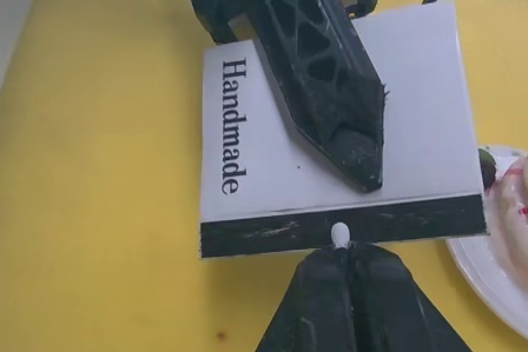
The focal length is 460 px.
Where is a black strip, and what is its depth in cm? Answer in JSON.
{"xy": [448, 217], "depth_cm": 12.5}
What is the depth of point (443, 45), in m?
0.14
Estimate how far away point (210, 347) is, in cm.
16.0
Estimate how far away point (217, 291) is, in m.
0.17
